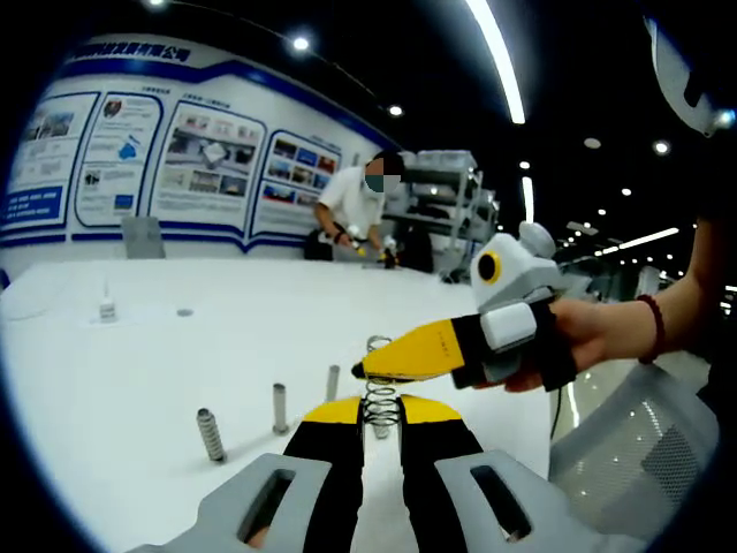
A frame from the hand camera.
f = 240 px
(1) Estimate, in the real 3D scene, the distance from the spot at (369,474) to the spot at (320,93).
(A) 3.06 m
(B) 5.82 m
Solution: (A) 3.06 m
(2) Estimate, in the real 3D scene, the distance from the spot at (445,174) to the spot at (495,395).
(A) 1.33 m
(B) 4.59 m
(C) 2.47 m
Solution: (C) 2.47 m
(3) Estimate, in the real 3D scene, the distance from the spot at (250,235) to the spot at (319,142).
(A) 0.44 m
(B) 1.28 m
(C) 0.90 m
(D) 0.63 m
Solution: (B) 1.28 m
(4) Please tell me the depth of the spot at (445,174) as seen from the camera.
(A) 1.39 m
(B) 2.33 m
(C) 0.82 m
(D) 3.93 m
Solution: (B) 2.33 m
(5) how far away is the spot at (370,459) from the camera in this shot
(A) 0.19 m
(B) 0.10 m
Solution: (A) 0.19 m
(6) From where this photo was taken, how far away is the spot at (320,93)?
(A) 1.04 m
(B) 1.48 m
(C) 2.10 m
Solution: (C) 2.10 m
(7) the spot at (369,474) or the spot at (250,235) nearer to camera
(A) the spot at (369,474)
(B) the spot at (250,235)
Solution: (A) the spot at (369,474)
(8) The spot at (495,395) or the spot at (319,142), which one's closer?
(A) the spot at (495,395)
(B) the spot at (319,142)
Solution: (A) the spot at (495,395)
